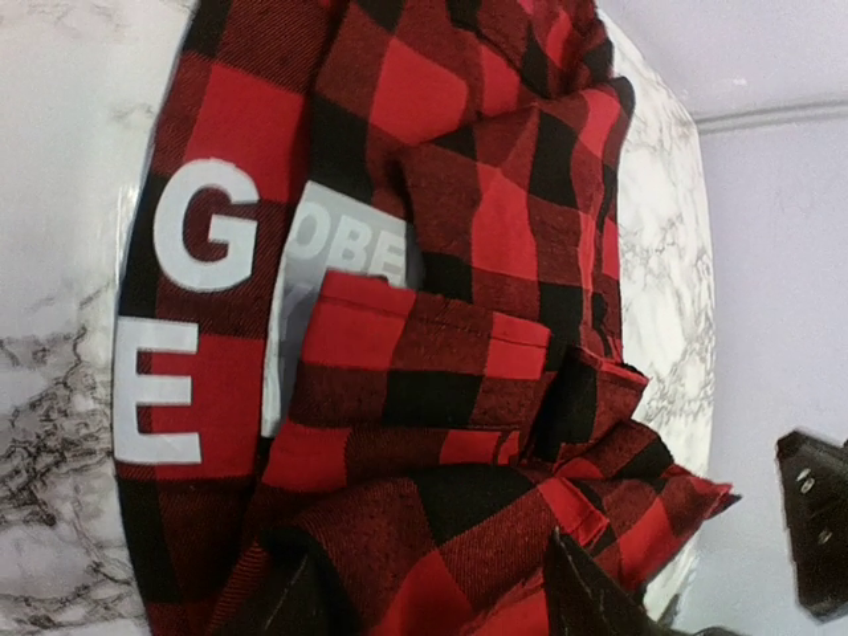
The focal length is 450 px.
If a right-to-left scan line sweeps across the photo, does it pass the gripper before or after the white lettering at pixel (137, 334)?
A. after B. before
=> B.
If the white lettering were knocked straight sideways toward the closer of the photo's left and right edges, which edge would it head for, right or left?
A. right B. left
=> B.
